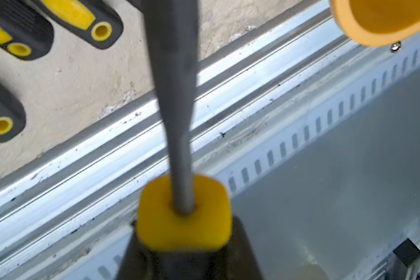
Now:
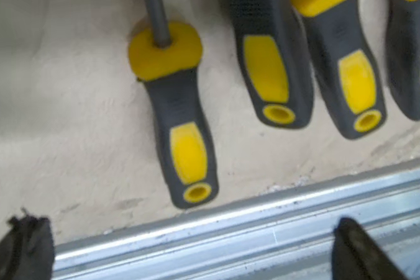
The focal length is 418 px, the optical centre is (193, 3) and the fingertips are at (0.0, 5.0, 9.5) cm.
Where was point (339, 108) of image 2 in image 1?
[73, 30]
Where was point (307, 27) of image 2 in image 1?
out of view
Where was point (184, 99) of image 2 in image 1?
out of view
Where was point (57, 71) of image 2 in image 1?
out of view
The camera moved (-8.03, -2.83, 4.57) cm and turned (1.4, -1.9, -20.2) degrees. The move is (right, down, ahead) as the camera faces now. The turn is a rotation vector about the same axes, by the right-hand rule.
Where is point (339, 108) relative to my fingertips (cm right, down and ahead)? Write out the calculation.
Match in image 1: (73, 30)
Lens distortion: small
With the camera's turn undone = (73, 30) rotated by (-1.4, 1.9, 20.2) degrees = (84, -1)
Parallax in x = 84 - 339 = -255 px
Pixels from centre = 84 - 193 = -109 px
Depth = (focal length * move right - pixels from centre * move ahead) / parallax = (418 * (-8.03) - (-109) * 4.57) / (-255) = (-3356.54 - (-498.13)) / (-255) = -2858.41 / (-255) = 11.2 cm
Right of the camera = (x - centre x) * depth / focal length = (339 - 193) * 11.2 / 418 = 3.9 cm
Down from the camera = (y - centre y) * depth / focal length = (108 - 3) * 11.2 / 418 = 2.8 cm
From the fingertips = (right, down, depth) - fingertips = (3.9, 2.8, 11.2) - (0.0, 5.0, 9.5) = (3.9, -2.2, 1.7) cm
Between the fingers? no
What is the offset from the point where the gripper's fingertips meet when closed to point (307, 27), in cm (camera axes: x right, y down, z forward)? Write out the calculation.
Match in image 1: out of view, so can't triangulate
Estimated depth ≈ 9.6 cm
Right of the camera = (x - centre x) * depth / focal length = (307 - 193) * 9.6 / 418 = 2.6 cm
Down from the camera = (y - centre y) * depth / focal length = (27 - 3) * 9.6 / 418 = 0.6 cm
From the fingertips = (right, down, depth) - fingertips = (2.6, 0.6, 9.6) - (0.0, 5.0, 9.5) = (2.6, -4.4, 0.1) cm
Between the fingers? no
